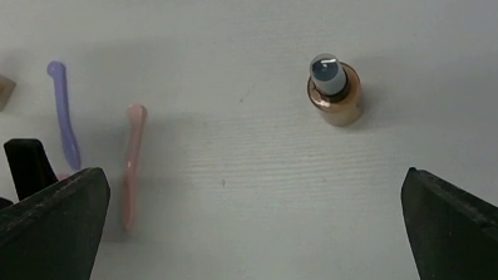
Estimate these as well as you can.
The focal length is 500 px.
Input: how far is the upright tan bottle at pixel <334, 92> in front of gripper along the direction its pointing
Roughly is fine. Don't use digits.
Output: One hundred thirty-five millimetres
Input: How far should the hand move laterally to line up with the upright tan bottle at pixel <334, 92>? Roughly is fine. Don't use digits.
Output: Right fifty-two millimetres
